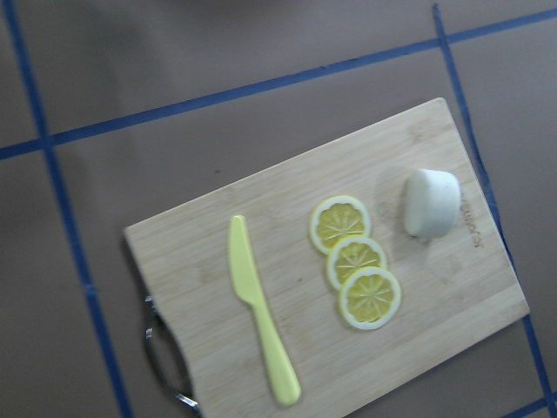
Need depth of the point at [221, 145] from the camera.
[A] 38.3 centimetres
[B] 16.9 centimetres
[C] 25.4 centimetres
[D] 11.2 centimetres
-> [A] 38.3 centimetres
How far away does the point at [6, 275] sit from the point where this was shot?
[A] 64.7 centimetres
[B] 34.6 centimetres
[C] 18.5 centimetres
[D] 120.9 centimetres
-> [B] 34.6 centimetres
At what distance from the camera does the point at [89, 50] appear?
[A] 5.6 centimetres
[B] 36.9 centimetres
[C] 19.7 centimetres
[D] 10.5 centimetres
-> [B] 36.9 centimetres
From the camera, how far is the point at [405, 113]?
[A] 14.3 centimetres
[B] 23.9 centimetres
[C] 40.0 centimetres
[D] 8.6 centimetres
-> [C] 40.0 centimetres
